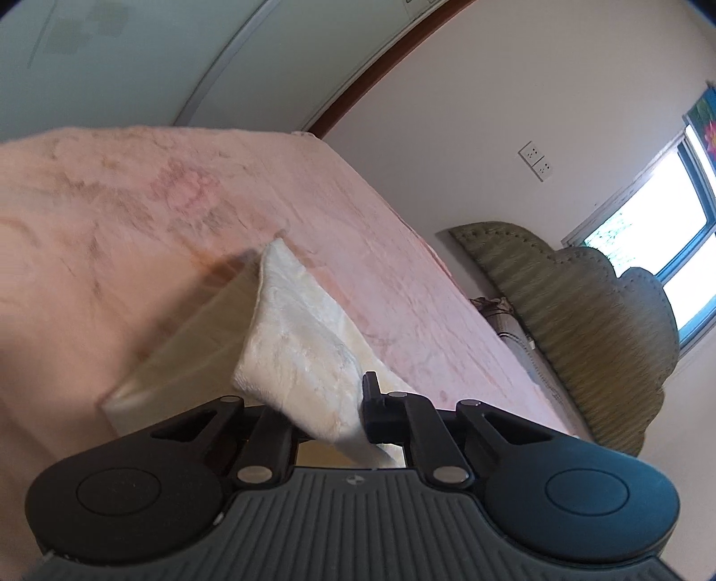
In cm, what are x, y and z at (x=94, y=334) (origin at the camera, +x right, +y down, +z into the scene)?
(-13.5, 1.7, 13.5)

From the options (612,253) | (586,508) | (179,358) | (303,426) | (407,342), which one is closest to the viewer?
(586,508)

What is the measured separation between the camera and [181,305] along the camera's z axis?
0.19 m

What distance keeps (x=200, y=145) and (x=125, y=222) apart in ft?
0.55

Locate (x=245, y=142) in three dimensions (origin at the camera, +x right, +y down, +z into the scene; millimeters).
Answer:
(-144, -211, 394)

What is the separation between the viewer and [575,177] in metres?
1.24

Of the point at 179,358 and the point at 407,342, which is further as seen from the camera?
the point at 407,342

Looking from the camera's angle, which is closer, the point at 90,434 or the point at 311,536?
the point at 311,536

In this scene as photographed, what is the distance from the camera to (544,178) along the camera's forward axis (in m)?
1.28

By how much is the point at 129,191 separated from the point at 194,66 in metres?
0.65

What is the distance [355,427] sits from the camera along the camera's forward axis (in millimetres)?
100

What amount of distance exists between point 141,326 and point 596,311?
1.80 m

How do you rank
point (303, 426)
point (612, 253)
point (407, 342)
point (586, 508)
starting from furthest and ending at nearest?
point (612, 253) → point (407, 342) → point (303, 426) → point (586, 508)

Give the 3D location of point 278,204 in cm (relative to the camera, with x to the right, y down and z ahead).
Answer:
(-8.7, -11.1, 36.6)

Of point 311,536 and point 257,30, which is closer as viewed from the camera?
point 311,536

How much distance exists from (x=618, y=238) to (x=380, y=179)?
1.26 m

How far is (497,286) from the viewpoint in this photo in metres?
1.47

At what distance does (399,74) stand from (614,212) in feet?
4.05

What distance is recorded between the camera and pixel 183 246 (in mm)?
219

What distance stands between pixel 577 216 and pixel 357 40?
124.5 cm

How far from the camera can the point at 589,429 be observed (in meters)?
1.60

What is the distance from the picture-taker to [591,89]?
40.76 inches

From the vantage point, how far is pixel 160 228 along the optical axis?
0.681 feet
